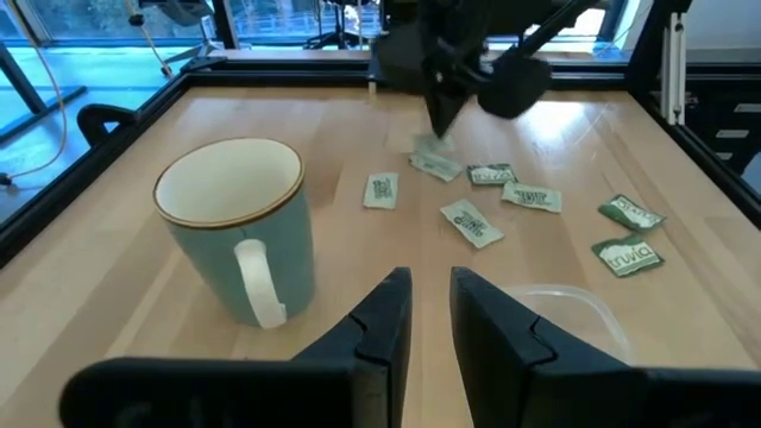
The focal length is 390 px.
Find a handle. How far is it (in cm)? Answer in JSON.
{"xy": [250, 250], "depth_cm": 22.2}
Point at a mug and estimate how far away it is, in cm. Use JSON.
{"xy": [228, 190], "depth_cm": 24.3}
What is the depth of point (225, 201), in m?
0.23
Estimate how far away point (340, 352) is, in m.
0.06
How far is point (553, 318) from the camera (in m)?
0.27
